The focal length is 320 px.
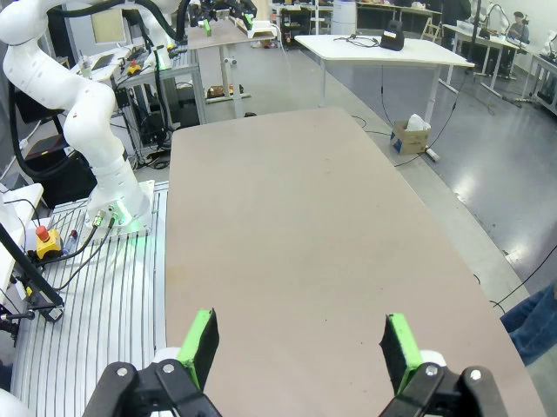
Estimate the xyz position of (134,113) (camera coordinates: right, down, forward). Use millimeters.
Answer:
(-1155, -848, 2213)

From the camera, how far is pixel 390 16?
16.721ft

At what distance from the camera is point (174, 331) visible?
0.50 meters

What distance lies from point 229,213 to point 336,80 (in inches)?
140.47

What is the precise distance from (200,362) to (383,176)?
0.76 meters

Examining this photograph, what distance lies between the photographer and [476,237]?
1764 millimetres

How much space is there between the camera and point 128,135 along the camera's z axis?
2325mm

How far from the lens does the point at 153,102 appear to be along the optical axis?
247.8cm

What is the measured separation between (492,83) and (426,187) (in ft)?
10.42

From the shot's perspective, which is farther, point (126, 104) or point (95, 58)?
point (95, 58)

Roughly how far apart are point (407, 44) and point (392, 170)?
1.73 m

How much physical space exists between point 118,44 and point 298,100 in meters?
2.06

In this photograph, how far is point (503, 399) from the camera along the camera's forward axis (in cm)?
35.9

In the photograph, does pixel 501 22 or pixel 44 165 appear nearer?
pixel 44 165

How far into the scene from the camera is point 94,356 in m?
0.59

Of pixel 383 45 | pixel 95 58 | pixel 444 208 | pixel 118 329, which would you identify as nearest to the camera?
pixel 118 329

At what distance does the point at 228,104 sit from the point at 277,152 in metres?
2.54

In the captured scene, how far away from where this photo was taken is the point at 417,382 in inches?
3.13

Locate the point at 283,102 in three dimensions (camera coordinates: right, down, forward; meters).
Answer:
(0.049, -1.238, 3.131)

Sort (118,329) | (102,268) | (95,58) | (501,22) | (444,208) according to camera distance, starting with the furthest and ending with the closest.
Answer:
(501,22)
(95,58)
(444,208)
(102,268)
(118,329)

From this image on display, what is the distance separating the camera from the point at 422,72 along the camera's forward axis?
404.7cm

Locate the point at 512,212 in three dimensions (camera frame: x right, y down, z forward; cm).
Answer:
(177.5, -5.1, 190.2)
